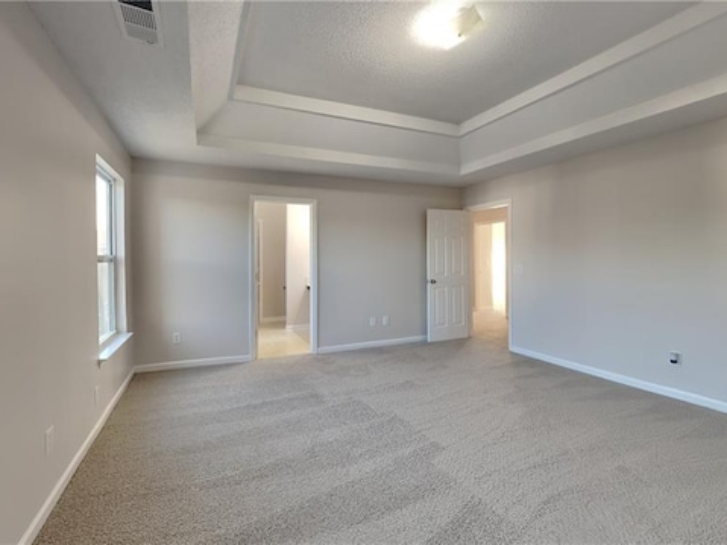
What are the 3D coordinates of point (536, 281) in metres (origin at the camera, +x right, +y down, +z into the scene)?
(2.06, 0.11, 4.67)

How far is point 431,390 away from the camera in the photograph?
3.41 metres

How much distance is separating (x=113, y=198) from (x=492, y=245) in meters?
7.95

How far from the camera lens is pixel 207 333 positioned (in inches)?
154

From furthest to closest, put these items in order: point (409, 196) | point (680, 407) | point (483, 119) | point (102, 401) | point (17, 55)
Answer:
point (409, 196) → point (483, 119) → point (680, 407) → point (102, 401) → point (17, 55)

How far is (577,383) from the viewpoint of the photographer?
3.77 meters

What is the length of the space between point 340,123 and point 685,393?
3.90 m

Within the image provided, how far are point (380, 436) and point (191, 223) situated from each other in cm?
292

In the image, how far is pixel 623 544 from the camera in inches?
66.2

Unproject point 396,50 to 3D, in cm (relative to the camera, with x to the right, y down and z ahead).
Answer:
(21, -158, 261)

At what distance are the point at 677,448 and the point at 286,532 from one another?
2.53m

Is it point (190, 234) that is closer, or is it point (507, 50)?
point (507, 50)

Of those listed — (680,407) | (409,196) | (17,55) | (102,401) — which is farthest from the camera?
(409,196)

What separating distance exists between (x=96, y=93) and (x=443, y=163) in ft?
12.0

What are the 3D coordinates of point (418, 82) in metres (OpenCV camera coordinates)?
(0.43, -1.60, 3.12)

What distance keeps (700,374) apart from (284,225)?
5.88 meters

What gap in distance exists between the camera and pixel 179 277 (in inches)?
148

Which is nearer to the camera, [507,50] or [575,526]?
[575,526]

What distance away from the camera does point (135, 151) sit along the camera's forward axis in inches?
130

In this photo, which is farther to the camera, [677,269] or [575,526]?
[677,269]

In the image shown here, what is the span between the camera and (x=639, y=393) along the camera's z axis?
11.6 ft

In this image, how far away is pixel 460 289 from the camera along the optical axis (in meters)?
5.69

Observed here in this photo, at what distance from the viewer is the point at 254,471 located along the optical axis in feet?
6.62
